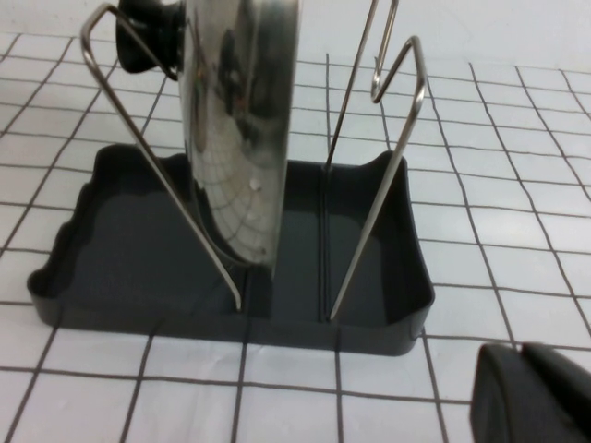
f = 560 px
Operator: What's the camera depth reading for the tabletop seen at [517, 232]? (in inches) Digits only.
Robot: 15.8
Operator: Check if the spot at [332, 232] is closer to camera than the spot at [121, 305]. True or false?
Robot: False.
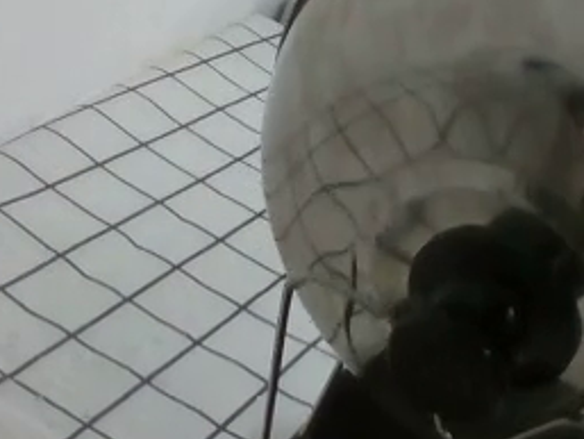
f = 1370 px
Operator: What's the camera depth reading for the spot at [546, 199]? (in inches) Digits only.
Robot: 14.1
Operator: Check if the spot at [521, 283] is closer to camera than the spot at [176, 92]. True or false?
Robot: True.
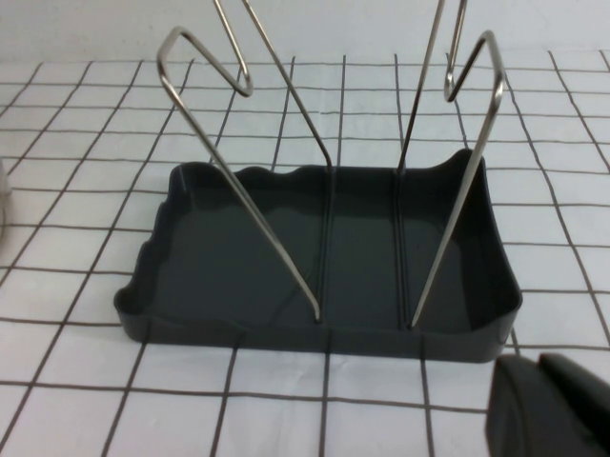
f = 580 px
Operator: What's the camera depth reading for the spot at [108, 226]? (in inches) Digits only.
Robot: 15.3
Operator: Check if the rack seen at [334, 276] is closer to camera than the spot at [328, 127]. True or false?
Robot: True.
